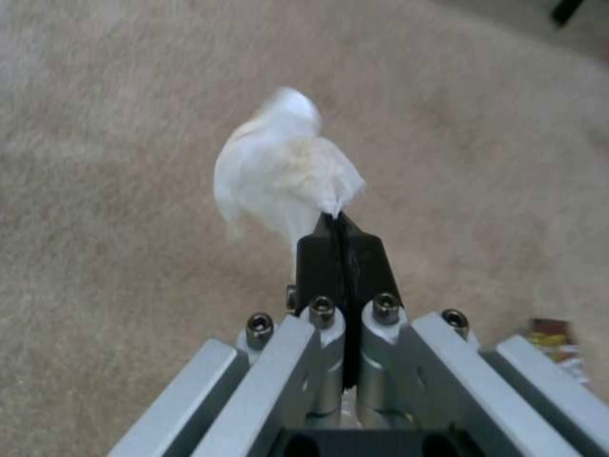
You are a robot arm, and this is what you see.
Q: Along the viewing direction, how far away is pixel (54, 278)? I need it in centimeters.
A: 25.4 cm
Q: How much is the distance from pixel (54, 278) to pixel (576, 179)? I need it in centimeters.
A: 56.8 cm
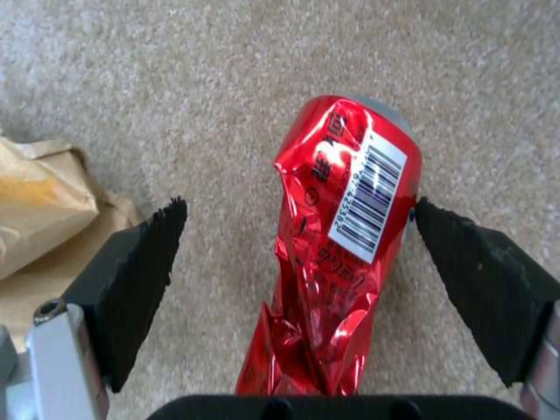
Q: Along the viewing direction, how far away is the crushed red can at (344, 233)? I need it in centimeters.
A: 11.9 cm
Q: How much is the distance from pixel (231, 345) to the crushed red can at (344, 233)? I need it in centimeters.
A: 8.3 cm
